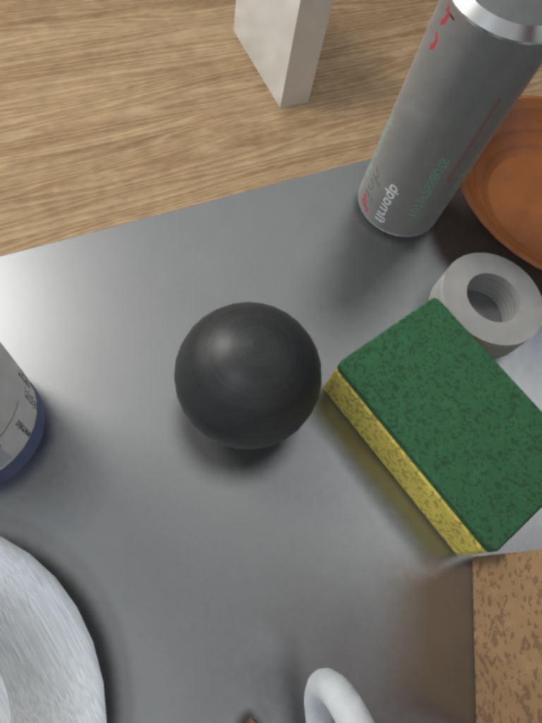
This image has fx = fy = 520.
Question: The sponge at 447,426 — depth (mm)? Just the number.
Answer: 241

Question: Please report the distance between the lens and the ball at 248,375. In mm, please. Just the number.
Answer: 204

Question: How distant is the sponge at 447,426 from pixel 410,201 (mm)? Just the number.
Answer: 131

